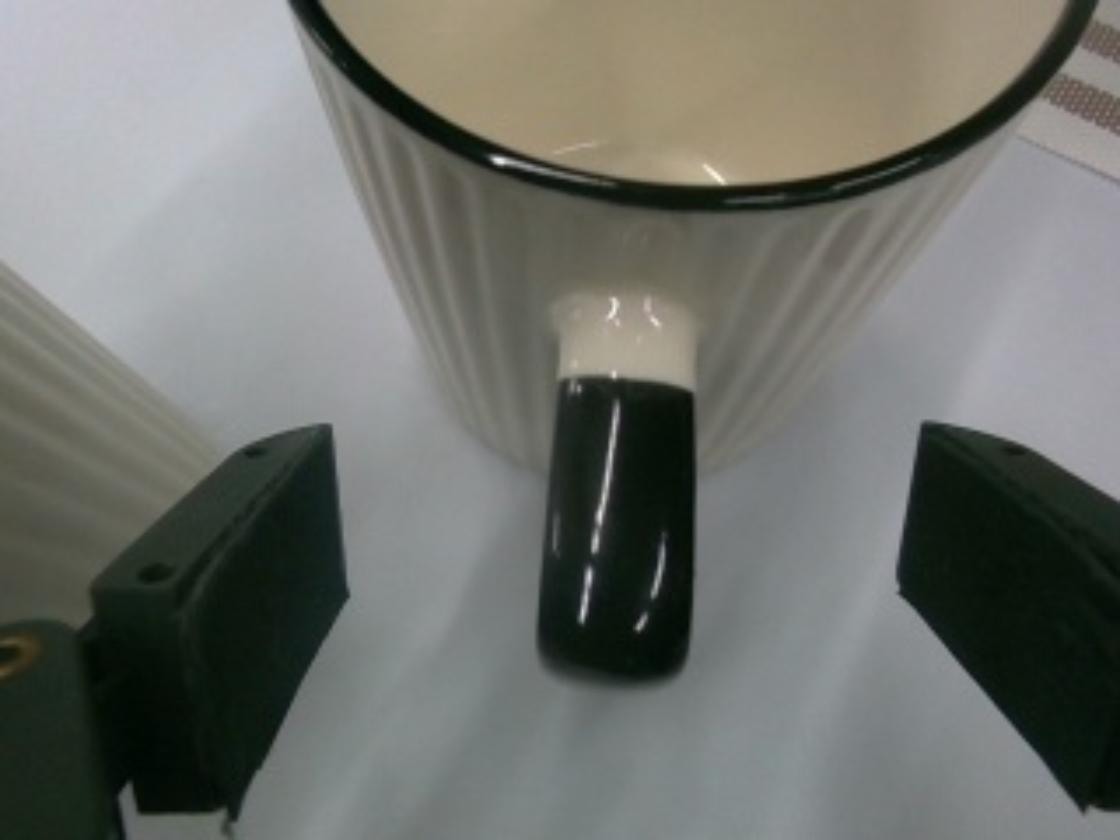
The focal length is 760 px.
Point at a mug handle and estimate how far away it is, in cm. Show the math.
Location: (617, 512)
Edge pixels: (613, 676), (626, 295)
Span in pixels = √((626 - 613)² + (676 - 295)²) = 381 px
True span ≈ 3.6 cm
Distance from the camera = focal length × true span / span in pixels = 760 × 3.6 / 381 = 7.2 cm
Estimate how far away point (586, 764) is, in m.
0.135
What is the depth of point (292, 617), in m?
0.084
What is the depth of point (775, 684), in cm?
14.0
